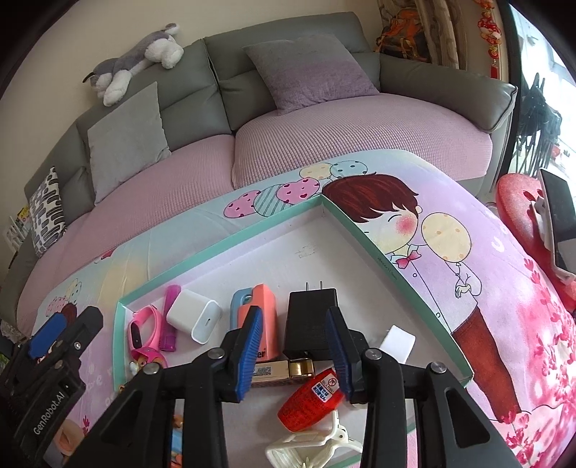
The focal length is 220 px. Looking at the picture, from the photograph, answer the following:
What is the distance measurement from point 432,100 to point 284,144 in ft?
2.045

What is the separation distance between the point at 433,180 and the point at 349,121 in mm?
308

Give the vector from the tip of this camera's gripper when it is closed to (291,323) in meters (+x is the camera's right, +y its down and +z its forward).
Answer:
(-0.002, 0.014, 0.026)

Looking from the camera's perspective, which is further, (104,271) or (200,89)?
(200,89)

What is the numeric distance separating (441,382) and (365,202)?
231 millimetres

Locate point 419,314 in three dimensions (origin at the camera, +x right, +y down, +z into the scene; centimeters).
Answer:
(9.8, 4.7, 14.6)

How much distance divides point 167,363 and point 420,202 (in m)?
0.333

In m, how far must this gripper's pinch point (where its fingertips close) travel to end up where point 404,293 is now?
0.094

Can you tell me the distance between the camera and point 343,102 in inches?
23.77

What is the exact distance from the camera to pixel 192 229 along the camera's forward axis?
0.312 meters

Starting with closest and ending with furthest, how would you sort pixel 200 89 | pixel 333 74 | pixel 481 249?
pixel 481 249 < pixel 333 74 < pixel 200 89

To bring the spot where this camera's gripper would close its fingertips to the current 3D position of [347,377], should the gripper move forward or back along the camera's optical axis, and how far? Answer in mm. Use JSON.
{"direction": "back", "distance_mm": 62}

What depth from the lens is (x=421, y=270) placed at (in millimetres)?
178

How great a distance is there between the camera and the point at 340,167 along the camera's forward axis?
0.319 meters

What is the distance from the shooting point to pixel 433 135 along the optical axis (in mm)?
406

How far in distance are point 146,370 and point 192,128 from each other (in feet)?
3.021

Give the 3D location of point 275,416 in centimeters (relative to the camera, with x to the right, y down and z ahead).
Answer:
(-1.3, 12.4, 13.6)

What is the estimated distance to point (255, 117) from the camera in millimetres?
751

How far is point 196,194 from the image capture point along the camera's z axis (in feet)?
1.391

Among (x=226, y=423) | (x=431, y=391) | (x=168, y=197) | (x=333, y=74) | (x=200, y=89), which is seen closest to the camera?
(x=431, y=391)

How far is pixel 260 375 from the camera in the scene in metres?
0.141

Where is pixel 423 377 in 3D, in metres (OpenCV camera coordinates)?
(0.049, 0.046, 0.063)

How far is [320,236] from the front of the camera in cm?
23.9

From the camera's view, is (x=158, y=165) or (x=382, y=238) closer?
(x=382, y=238)

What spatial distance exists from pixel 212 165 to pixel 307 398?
54.7 cm

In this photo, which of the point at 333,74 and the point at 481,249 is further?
the point at 333,74

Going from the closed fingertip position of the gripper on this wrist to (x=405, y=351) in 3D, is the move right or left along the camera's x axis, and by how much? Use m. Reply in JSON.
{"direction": "right", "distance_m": 0.065}
